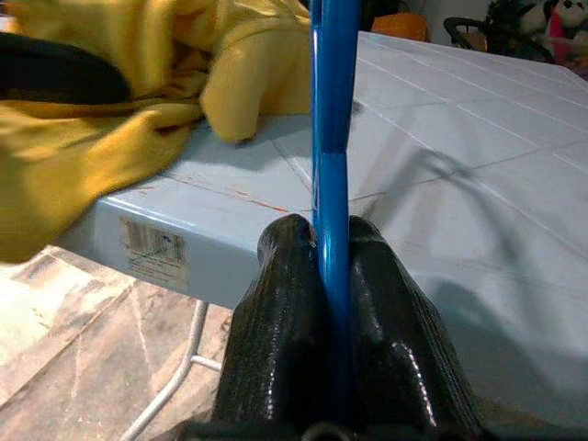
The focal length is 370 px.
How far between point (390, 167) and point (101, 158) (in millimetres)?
158

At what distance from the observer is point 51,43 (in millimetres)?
179

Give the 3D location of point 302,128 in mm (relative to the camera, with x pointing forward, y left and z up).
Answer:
(253, -8, 61)

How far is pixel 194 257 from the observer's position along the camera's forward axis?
162 millimetres

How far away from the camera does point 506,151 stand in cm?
28.4

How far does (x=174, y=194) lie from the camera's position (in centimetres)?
17.3

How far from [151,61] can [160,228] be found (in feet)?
0.343

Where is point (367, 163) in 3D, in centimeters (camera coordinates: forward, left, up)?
(22.8, -4.6, 3.4)

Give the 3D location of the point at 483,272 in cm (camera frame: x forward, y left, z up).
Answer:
(15.5, -8.1, -2.3)

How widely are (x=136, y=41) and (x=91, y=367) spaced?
880mm

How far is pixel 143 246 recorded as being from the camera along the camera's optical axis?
6.61 inches

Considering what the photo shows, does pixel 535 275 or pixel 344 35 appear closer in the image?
pixel 344 35

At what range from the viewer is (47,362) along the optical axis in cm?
86.0

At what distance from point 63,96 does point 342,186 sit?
0.179 metres

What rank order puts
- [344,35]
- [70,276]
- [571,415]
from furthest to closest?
1. [70,276]
2. [571,415]
3. [344,35]

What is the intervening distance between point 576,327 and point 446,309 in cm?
4.8

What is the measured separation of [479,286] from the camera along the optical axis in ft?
0.481

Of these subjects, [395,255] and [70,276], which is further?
[70,276]

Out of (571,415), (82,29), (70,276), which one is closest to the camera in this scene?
(571,415)

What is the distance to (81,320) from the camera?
95.8 cm

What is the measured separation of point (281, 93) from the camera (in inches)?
10.38

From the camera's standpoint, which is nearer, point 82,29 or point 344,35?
point 344,35
